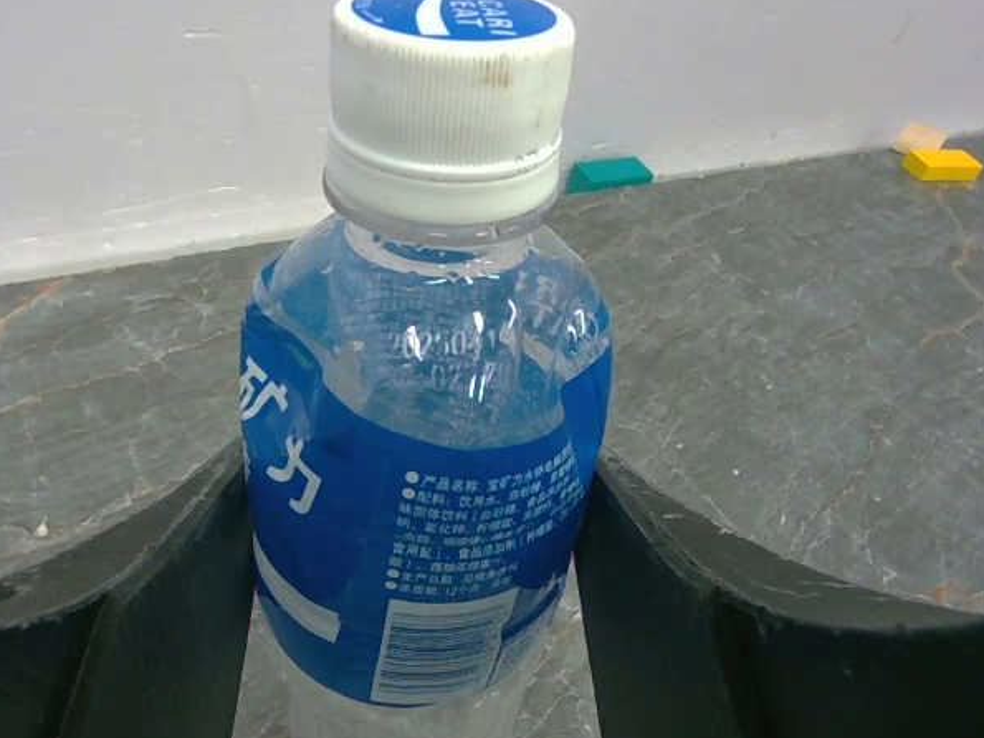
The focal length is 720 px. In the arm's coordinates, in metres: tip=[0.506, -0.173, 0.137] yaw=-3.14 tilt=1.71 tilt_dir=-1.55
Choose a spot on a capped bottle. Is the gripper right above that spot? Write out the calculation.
Capped bottle: pixel (422, 465)
Going straight down, the gripper lands at: (422, 457)
Offset right in the picture ≈ -0.002 m
Offset up in the picture ≈ -0.036 m
Picture right, in the arm's axes = (cos(yaw), sin(yaw)) = (cos(-3.14), sin(-3.14)) = (-1.000, -0.002)
Picture up, in the arm's axes = (-sin(yaw), cos(yaw)) = (0.002, -1.000)
Move = offset right · picture right + offset up · picture up = -0.002 · (-1.000, -0.002) + (-0.036) · (0.002, -1.000) = (0.002, 0.036) m
New position = tip + move = (0.506, -0.173) + (0.002, 0.036) = (0.508, -0.137) m
Distance to move = √(0.002² + 0.036²) = 0.036 m
Lined up (within 0.02 m)? 0.036 ≥ 0.02, so no
